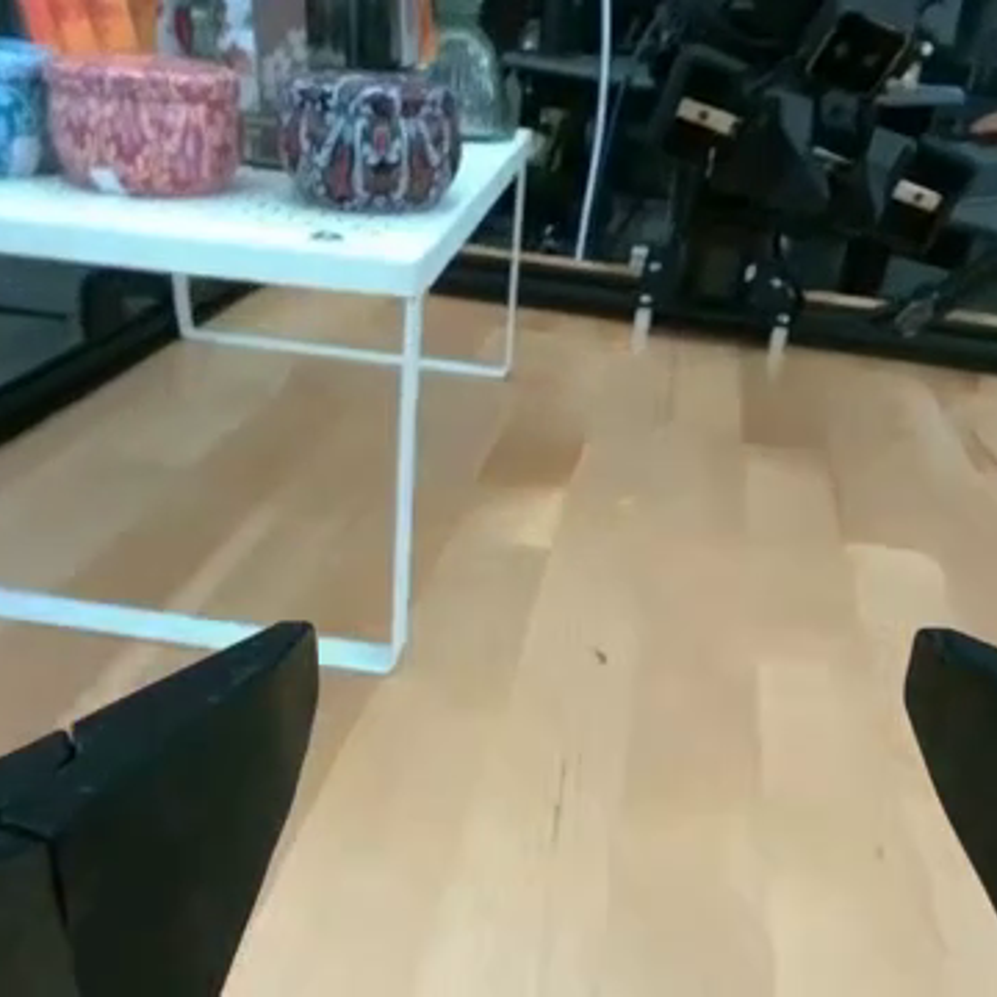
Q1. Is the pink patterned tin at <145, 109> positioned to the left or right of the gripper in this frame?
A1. For the pink patterned tin at <145, 109>, it's left.

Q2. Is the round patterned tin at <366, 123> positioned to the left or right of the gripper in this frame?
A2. For the round patterned tin at <366, 123>, it's left.

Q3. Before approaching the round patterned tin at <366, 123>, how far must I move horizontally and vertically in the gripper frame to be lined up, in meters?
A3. Move 0.062 meters left and 0.074 meters up.

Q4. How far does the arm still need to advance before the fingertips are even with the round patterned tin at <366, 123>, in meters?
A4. 0.216 meters forward.

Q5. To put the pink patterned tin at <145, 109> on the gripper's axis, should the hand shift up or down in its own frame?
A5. It's up.

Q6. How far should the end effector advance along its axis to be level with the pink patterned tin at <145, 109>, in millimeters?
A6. Close to 212 millimeters.

